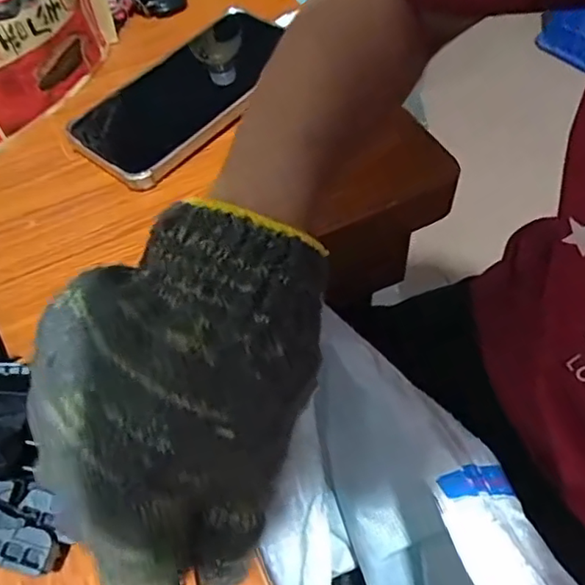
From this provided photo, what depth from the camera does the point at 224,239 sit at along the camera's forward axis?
0.584 ft

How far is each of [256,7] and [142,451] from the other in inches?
19.19

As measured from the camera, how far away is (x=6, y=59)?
0.373 metres

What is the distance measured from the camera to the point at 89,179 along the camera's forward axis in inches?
14.83

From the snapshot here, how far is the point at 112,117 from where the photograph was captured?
45.7 cm

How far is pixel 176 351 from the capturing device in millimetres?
163

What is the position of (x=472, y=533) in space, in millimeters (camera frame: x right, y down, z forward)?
(76, 103, 251)

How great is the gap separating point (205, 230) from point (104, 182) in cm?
21.8

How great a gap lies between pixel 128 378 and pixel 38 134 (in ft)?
1.004

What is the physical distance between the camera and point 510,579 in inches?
9.46

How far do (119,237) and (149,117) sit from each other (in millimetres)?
165

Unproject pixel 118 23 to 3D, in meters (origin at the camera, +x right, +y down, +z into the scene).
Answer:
(-0.144, -0.222, 0.487)

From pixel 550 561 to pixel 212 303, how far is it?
20.3 centimetres

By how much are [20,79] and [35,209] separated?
0.320ft

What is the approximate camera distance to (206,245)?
17.8 cm

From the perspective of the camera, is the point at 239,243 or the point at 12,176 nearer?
the point at 239,243

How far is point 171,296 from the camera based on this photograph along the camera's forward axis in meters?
0.173

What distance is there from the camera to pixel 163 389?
0.520 ft

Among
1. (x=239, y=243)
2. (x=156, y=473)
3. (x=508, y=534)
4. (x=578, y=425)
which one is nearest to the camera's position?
(x=156, y=473)

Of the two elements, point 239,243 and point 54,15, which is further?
point 54,15

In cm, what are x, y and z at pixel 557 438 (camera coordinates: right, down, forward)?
(14.2, 7.9, 32.0)

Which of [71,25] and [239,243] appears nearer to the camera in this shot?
[239,243]

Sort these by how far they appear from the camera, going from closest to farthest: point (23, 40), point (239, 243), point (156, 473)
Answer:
point (156, 473)
point (239, 243)
point (23, 40)
